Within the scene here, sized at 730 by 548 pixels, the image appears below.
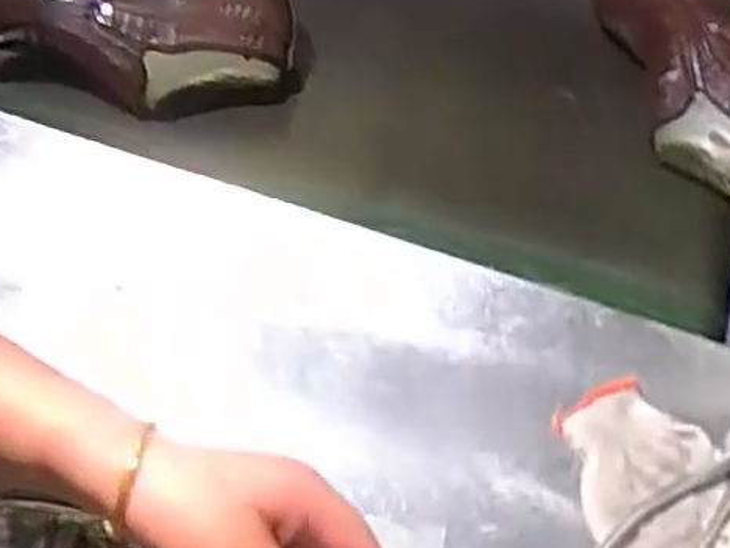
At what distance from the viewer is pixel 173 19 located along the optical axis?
793mm

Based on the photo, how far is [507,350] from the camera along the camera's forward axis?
0.69 meters

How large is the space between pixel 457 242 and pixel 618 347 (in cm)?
13.9

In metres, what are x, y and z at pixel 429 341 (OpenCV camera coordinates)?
(0.043, 0.045, 0.694)

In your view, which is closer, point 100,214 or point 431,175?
point 100,214

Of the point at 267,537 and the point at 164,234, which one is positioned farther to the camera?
the point at 164,234

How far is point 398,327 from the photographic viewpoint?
0.70 metres

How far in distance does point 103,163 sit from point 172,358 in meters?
0.15

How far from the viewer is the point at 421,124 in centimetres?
91.9

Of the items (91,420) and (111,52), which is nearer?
(91,420)

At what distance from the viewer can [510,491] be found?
64.4 centimetres

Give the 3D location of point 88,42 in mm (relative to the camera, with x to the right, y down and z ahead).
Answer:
(-209, -174, 783)

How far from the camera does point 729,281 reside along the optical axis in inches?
29.62

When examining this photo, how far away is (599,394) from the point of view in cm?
66.7

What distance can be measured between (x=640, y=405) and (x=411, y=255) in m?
0.18

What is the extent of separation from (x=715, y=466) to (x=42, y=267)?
0.46 m

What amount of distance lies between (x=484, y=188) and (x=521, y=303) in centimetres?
18.4

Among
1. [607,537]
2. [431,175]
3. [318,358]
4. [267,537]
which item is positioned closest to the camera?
[267,537]

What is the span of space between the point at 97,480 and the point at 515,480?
29.4cm

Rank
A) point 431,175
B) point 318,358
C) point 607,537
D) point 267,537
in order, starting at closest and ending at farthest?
1. point 267,537
2. point 607,537
3. point 318,358
4. point 431,175

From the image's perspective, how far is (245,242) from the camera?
715mm

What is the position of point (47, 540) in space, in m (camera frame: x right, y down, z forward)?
(-0.164, 0.138, 0.532)

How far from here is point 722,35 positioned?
2.495 ft
